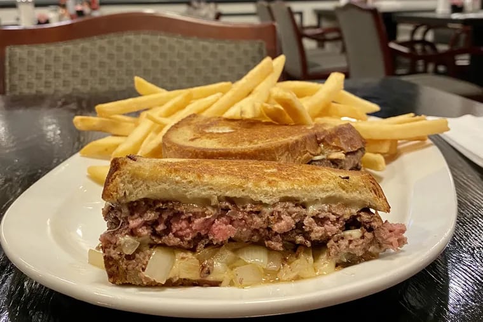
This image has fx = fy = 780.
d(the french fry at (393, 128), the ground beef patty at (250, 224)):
17.7 cm
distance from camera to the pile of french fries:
50.3 cm
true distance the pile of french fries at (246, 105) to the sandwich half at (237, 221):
18.4 cm
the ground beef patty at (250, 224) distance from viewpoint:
33.0 cm
